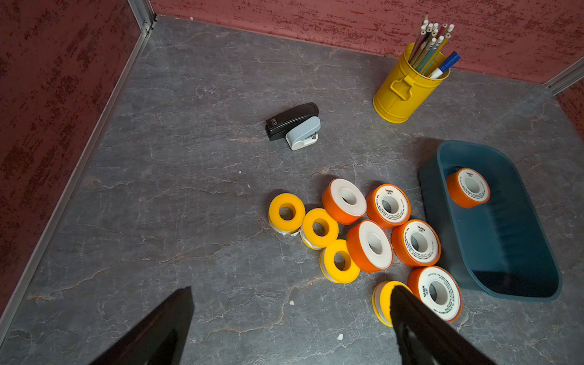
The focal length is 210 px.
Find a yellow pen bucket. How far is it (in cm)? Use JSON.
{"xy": [406, 88], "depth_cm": 39.0}
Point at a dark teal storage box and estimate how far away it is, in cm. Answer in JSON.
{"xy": [497, 256], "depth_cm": 37.1}
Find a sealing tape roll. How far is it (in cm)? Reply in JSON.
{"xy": [432, 275], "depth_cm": 32.1}
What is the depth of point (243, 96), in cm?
42.9
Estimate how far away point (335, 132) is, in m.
0.429
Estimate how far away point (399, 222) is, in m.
0.347
